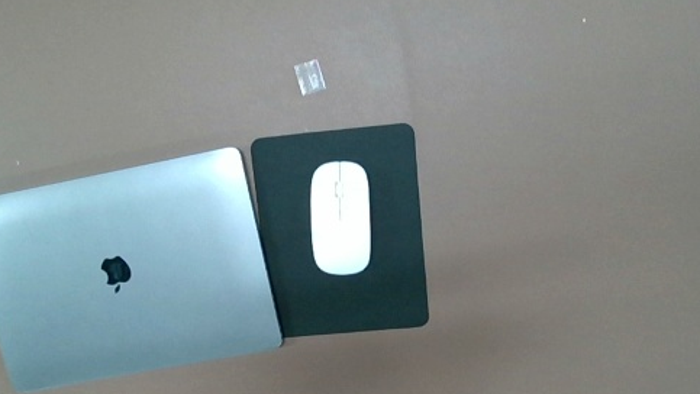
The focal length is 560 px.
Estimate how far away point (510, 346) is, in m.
0.580
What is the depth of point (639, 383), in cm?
57.9
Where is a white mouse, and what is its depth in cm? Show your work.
Pixel: (342, 245)
Opposite edges: (340, 161), (340, 274)
Apparent size = 274 − 161 = 113 px
True size ≈ 11.3 cm
Depth = focal length × true size ÷ apparent size = 560 × 11.3 ÷ 113 = 56.0 cm
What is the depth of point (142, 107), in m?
0.560
